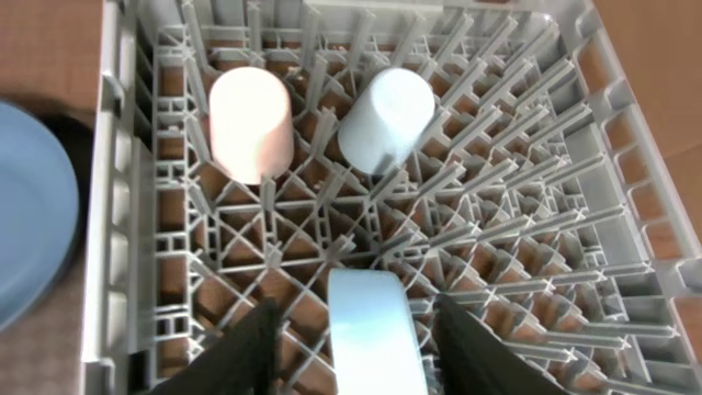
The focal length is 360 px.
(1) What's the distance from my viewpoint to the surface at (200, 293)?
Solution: 12.0 inches.
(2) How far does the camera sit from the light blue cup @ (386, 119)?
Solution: 11.7 inches.
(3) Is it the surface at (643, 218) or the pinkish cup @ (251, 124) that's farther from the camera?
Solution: The surface at (643, 218).
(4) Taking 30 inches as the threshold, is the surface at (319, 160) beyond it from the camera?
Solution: No.
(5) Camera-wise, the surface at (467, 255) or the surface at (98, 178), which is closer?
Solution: The surface at (98, 178).
